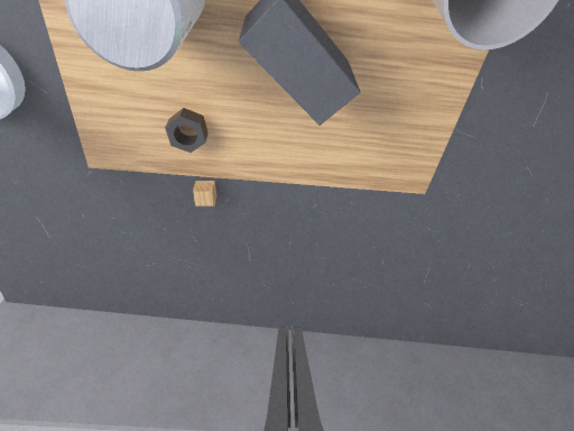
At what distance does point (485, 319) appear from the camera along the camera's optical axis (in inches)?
26.51

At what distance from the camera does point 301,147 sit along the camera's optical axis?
429 millimetres

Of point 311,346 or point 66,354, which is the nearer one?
point 66,354

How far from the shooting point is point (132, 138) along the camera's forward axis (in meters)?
0.42

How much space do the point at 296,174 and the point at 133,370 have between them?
415 mm

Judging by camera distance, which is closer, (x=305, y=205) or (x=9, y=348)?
(x=305, y=205)

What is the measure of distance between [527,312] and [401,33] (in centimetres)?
56.7

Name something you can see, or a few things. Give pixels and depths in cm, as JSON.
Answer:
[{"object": "box", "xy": [299, 56], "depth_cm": 28.6}, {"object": "block", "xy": [204, 193], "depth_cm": 44.5}, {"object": "nut", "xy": [183, 138], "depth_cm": 41.0}]

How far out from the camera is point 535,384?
2.346 ft

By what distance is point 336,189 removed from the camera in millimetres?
473

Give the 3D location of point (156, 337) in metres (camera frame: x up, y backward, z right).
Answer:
(-0.210, -0.637, -0.226)

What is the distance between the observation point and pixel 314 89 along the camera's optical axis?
0.30 m

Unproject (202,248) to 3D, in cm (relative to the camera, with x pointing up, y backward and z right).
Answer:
(-4.9, -54.2, -12.5)

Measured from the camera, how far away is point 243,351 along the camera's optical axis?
64.8 centimetres

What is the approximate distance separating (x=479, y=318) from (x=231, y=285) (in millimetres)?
452

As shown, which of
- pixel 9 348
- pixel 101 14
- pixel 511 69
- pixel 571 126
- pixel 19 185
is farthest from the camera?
pixel 9 348

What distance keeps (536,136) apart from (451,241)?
17.9 cm

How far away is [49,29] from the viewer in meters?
0.34
